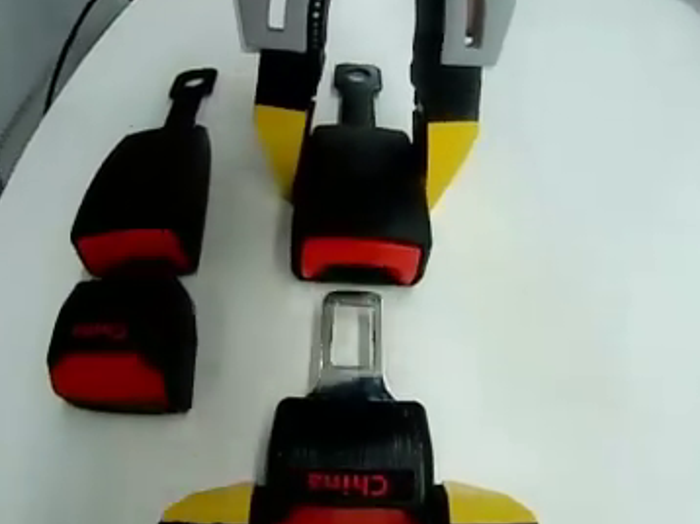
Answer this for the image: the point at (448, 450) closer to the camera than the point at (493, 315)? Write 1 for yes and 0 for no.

1

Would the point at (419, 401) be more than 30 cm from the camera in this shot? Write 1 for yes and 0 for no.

0

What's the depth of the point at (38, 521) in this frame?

9.9 cm.

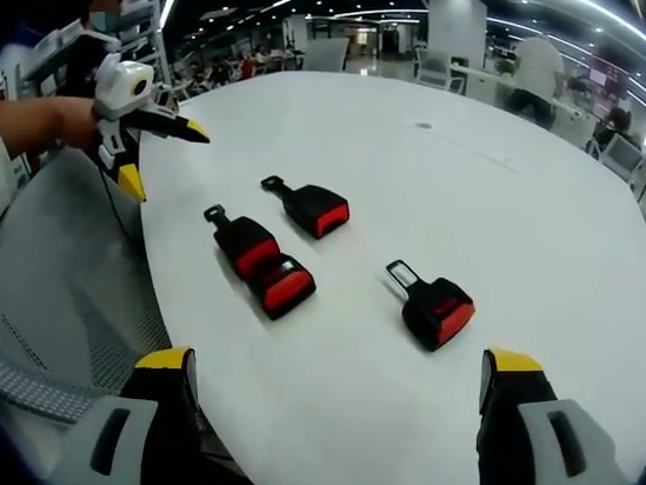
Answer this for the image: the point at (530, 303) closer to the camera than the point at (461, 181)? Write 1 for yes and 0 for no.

1

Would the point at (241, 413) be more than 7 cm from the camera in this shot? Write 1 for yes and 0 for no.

1

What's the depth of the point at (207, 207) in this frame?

36.3 cm.

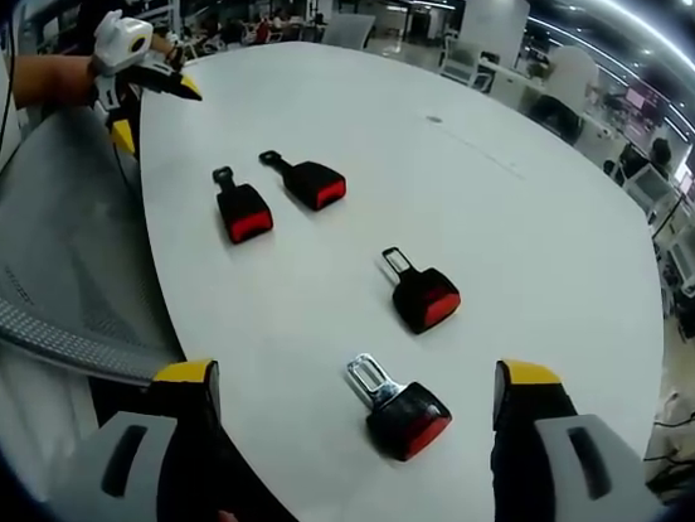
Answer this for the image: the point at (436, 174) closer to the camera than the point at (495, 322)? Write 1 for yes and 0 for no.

0

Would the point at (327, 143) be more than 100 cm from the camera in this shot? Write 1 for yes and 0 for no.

0

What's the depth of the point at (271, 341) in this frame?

21.9 cm.

